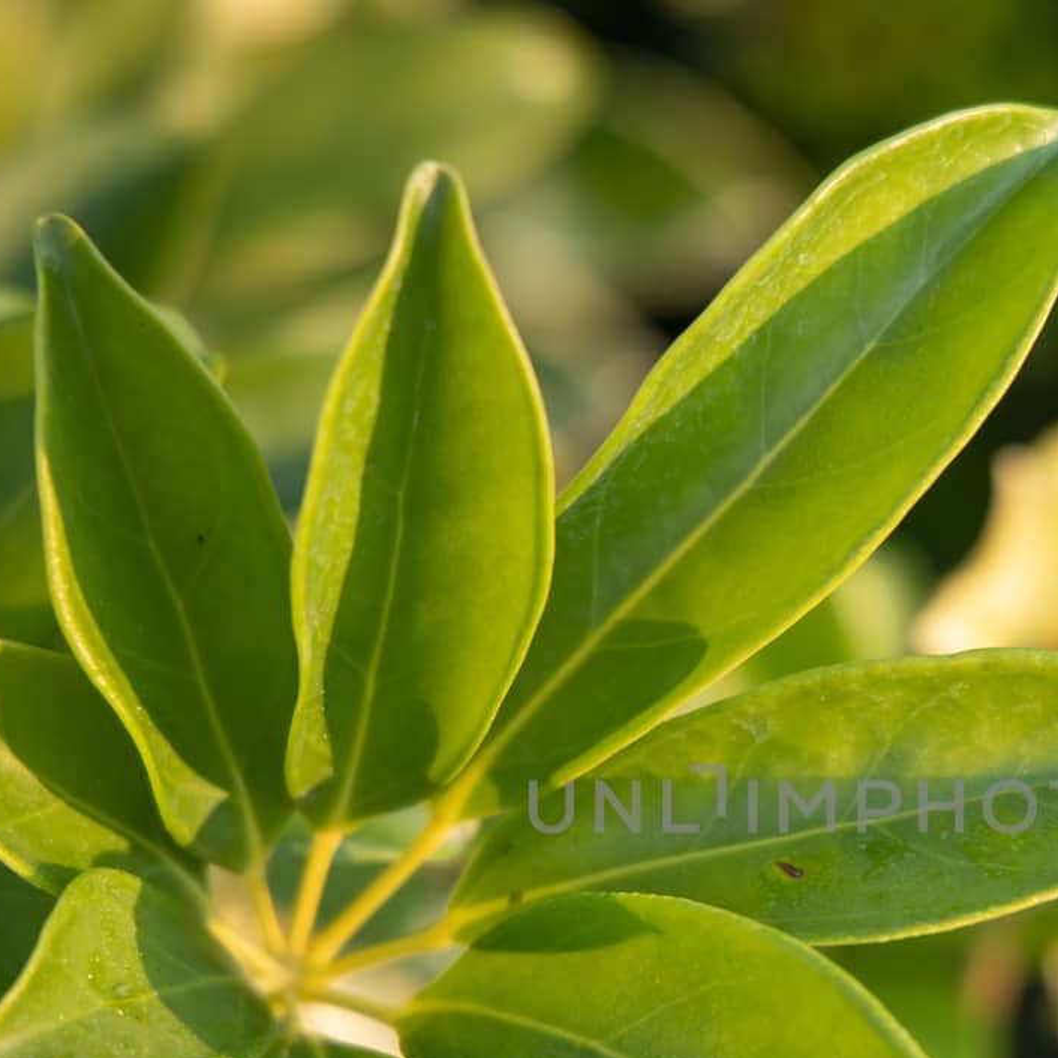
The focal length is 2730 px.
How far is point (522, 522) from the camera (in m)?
0.289
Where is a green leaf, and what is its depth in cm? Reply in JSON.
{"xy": [887, 794], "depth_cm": 29.3}
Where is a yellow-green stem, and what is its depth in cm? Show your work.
Location: (394, 874)
Edges: (312, 964), (472, 768)
Apparent span = √((472 - 312)² + (964 - 768)²) = 253 px
Actual span ≈ 2.9 cm
Depth = focal length × actual span / apparent span = 2730 × 2.9 / 253 = 31.3 cm
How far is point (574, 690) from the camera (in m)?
0.304
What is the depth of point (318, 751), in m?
0.300
